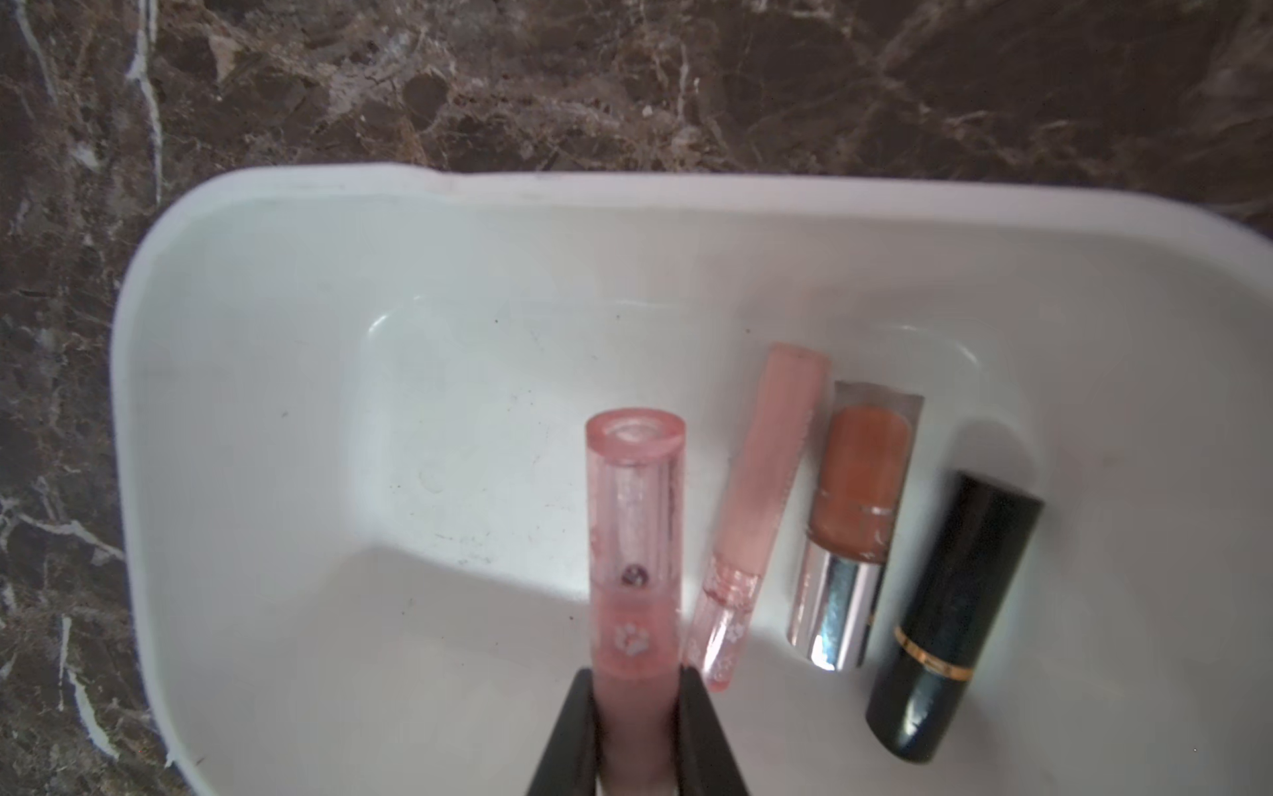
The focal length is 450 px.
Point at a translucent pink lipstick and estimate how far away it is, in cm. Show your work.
Pixel: (630, 648)
Edges: (591, 602), (679, 602)
Apparent size = 679 - 591 = 88 px
Actual size ~ 1.5 cm
Distance = focal length * actual size / apparent size = 450 * 1.5 / 88 = 7.7 cm
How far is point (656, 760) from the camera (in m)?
0.078
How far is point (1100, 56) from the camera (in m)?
0.115
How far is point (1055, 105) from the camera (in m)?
0.118
